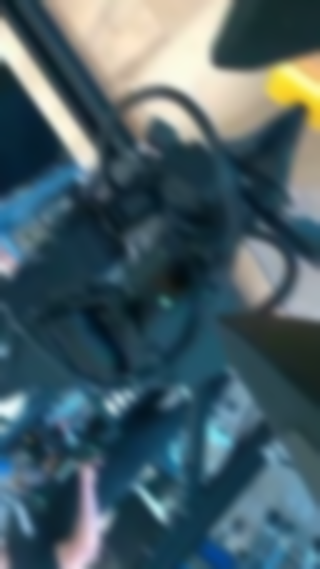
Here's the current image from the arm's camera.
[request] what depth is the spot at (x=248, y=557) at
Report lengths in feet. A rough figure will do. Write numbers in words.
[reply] Twelve feet.
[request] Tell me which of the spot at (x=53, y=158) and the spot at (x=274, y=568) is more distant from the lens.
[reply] The spot at (x=274, y=568).
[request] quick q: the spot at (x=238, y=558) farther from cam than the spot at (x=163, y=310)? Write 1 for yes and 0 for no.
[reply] 1
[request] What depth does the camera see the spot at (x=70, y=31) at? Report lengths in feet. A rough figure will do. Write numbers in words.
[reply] Two feet.
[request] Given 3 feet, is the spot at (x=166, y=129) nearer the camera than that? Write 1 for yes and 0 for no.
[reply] 1
